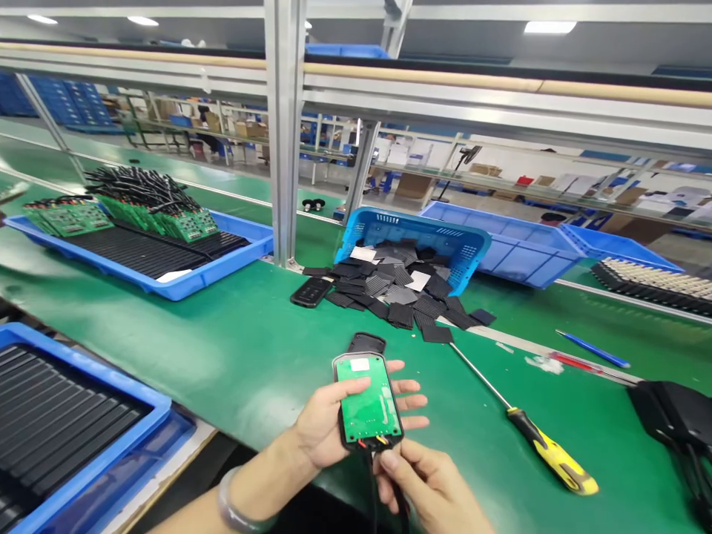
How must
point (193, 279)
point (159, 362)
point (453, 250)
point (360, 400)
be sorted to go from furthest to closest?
point (453, 250) > point (193, 279) > point (159, 362) > point (360, 400)

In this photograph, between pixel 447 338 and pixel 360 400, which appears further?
pixel 447 338

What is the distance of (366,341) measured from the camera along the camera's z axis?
0.46 meters

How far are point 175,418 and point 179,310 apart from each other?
0.24 metres

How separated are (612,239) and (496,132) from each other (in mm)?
1420

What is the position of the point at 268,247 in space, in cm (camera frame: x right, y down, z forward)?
(-24.5, -7.2, 64.3)

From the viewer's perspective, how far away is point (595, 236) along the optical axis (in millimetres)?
1412

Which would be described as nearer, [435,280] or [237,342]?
[237,342]

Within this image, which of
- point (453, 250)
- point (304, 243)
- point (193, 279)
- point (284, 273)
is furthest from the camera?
point (304, 243)

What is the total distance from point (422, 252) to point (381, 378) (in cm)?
51.9

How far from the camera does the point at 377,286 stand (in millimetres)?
586

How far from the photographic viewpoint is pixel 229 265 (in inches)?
21.41

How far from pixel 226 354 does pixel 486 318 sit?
1.897ft

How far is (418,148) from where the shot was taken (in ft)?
11.09

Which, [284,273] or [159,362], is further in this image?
[284,273]

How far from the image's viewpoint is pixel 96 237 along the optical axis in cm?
59.4

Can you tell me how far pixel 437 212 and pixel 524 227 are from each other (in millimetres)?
326

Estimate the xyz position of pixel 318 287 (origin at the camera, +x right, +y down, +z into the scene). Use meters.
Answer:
(-0.091, 0.065, 0.557)

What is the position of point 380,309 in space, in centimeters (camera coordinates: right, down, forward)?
(5.5, 12.7, 53.7)

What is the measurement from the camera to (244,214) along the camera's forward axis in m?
1.00

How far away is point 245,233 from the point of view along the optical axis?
0.72m

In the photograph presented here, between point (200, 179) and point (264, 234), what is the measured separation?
5.41 metres

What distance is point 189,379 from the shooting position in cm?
34.5
